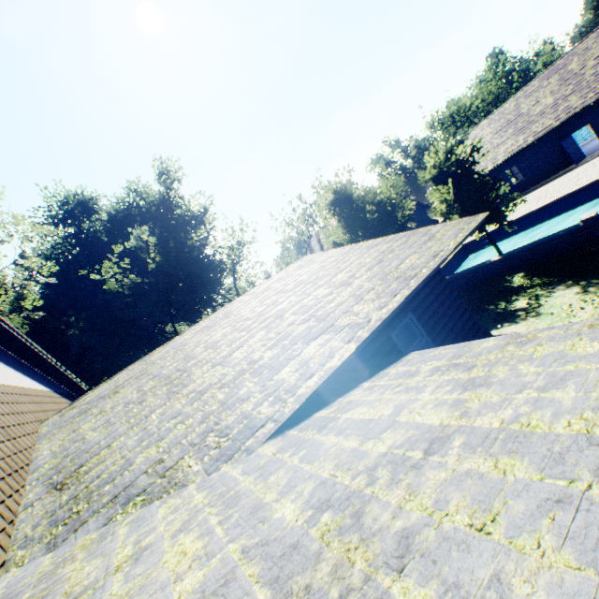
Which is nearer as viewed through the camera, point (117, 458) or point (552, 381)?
point (552, 381)

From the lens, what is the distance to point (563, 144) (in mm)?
23562

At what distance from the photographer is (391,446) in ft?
7.18

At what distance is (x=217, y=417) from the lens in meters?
4.43

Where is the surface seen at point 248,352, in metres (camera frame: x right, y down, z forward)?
(-1.06, 1.10, 6.20)

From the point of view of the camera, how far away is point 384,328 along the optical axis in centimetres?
711

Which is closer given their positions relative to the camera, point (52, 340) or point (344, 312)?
point (344, 312)

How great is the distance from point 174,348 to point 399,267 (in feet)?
22.2

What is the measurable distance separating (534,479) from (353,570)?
92 cm

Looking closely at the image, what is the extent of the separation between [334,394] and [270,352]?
6.20 ft

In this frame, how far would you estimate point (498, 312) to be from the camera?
10.3 metres

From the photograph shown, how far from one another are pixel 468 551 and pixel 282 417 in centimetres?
278

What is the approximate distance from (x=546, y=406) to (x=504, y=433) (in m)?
0.33

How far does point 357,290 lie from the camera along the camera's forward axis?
6.70 metres

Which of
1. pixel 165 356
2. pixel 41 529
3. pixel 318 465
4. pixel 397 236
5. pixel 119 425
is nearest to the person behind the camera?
pixel 318 465

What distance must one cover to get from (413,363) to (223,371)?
11.9 feet

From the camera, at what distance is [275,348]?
5.78 m

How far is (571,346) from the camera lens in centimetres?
238

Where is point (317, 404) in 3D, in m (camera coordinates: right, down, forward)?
(0.25, 1.44, 4.10)

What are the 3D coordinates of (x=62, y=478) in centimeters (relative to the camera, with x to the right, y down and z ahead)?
(-380, 287, 479)

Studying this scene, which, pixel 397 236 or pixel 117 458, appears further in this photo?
pixel 397 236

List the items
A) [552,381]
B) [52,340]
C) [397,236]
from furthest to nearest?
[52,340], [397,236], [552,381]

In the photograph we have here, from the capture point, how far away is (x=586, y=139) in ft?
98.8
